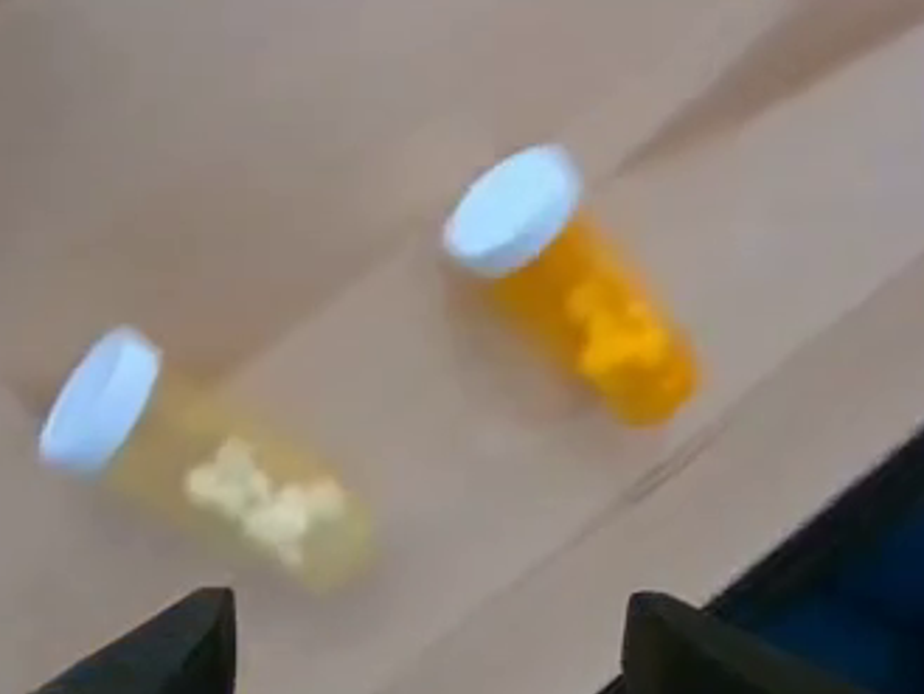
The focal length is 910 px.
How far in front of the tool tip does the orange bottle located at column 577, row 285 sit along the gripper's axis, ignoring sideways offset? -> 3.7 inches
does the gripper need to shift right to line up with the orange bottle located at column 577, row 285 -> yes
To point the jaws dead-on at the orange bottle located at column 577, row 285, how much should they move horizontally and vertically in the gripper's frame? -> right 1.3 inches, then up 1.1 inches
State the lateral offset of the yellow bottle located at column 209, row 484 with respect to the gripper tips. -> left 1.7 inches
